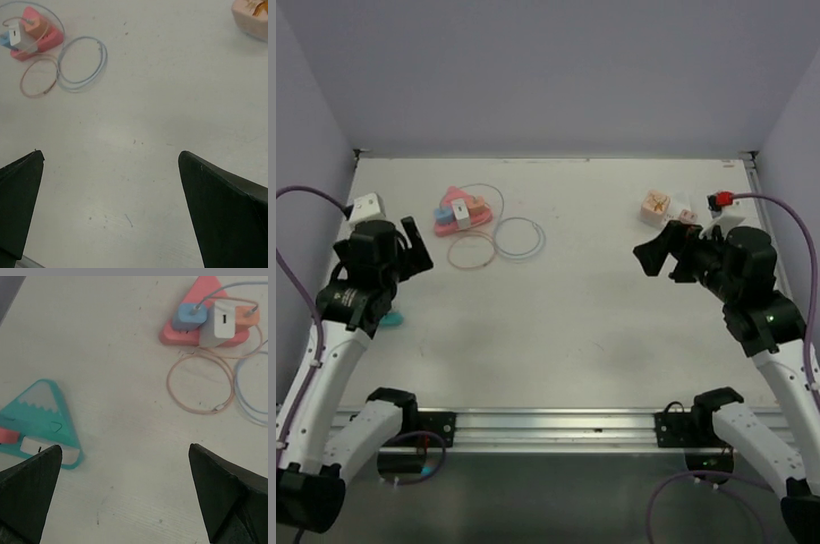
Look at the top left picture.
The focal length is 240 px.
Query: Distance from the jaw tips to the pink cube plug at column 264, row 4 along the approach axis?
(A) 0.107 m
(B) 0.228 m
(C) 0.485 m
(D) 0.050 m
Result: B
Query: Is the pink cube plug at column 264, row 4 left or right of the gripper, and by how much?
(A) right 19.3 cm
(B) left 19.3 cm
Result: A
